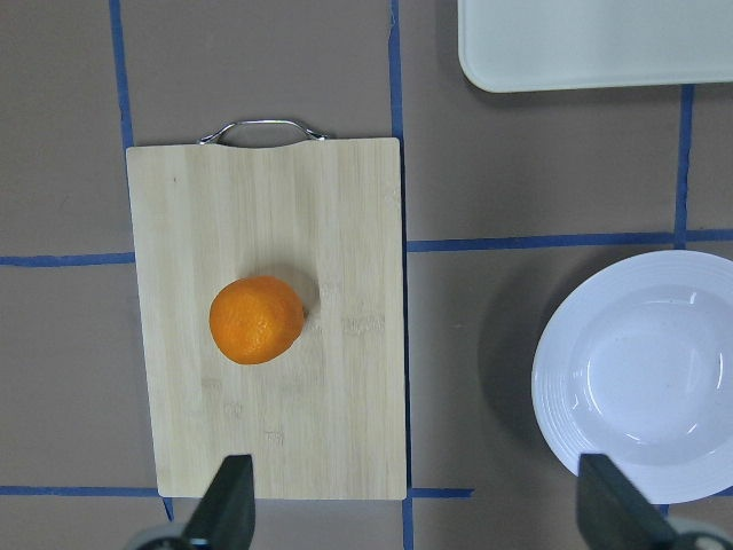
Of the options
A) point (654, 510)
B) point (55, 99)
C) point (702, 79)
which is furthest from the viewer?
point (55, 99)

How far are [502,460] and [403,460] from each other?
0.09 meters

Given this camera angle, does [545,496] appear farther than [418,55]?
Yes

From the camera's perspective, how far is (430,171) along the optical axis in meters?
0.46

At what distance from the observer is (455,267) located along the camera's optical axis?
477 mm

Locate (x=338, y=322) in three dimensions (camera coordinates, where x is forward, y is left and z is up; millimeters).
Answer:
(487, 29, -42)

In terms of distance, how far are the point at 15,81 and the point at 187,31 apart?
6.56 inches

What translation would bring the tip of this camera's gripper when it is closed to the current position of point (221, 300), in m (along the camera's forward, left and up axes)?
(0.269, 0.132, 0.038)

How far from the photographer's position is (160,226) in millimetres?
484

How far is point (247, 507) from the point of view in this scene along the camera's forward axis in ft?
0.47

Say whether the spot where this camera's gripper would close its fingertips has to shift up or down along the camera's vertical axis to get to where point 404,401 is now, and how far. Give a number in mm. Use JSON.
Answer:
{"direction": "down", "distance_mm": 59}

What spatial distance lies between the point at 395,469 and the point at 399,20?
40.4 centimetres

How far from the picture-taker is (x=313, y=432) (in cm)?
50.5

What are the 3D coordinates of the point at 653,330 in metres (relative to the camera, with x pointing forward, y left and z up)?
(0.467, -0.250, -0.047)

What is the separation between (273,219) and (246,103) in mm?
103

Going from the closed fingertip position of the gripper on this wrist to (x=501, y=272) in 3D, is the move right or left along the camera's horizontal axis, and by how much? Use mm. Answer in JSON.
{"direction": "right", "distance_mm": 105}

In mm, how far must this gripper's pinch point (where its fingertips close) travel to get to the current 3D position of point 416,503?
392

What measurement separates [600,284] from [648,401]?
129 mm

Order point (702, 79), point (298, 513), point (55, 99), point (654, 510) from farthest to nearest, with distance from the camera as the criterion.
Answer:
point (298, 513) > point (55, 99) > point (702, 79) > point (654, 510)

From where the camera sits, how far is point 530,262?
47.2 cm

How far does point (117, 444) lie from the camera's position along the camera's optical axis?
1.735 ft

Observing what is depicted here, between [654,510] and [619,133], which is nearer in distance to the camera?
[654,510]

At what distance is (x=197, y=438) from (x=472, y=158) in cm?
36.7

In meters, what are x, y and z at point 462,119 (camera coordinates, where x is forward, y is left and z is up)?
(0.455, -0.079, 0.135)

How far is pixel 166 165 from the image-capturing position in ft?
1.56

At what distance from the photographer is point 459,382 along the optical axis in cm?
49.4

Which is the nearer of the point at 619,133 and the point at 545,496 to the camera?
the point at 619,133
